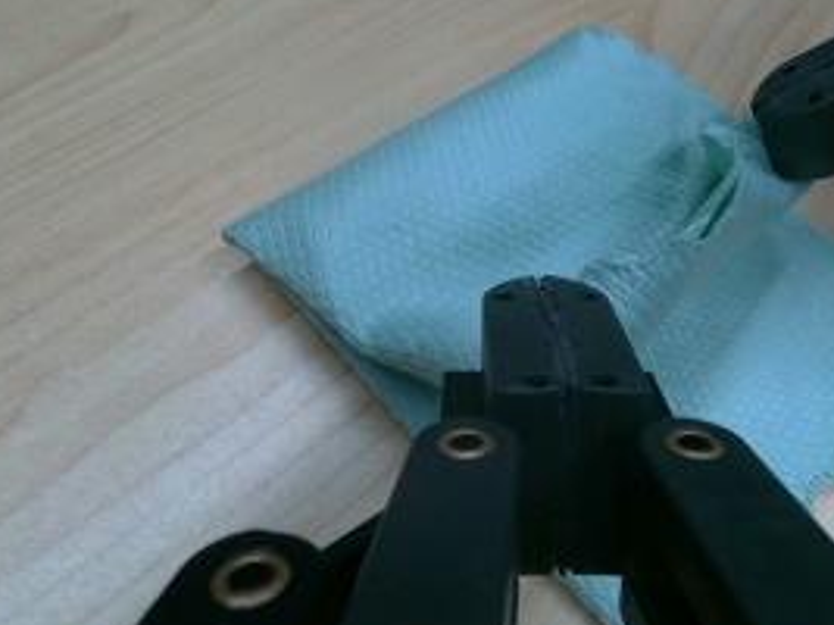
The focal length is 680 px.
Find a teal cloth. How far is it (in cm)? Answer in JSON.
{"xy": [585, 176], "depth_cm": 17.1}
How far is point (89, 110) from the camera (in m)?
0.180
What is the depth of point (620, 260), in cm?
13.9
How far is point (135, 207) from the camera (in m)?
0.165
